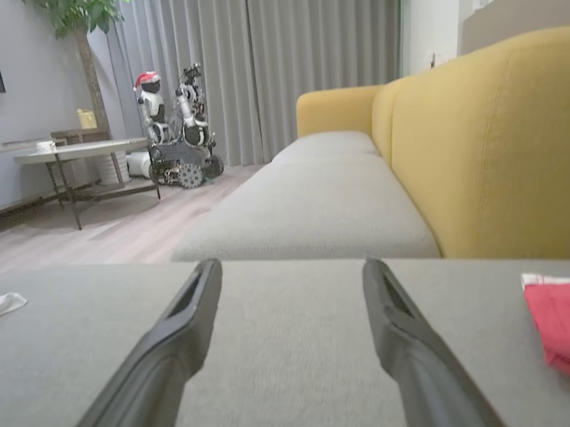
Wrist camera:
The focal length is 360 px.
Operator: 0.4 m — is the point at 221,412 closer than that to the camera? (Y/N)
Robot: Y
Operator: What's the depth of the point at 50,103 in this frame (meters)?
Robot: 3.08
Operator: I'd like the distance from the camera to the point at 145,52. (in meters)
Robot: 3.89
Operator: depth of the point at 202,181
(in meters)
Robot: 3.09
Operator: Checking: how far is the point at 14,189 from my camera right now (meters)?
Robot: 2.30
Operator: Distance of the point at 377,6 from the lens (meters)?
Robot: 3.43
Operator: Range to the point at 82,375 (meters)?
Robot: 0.31
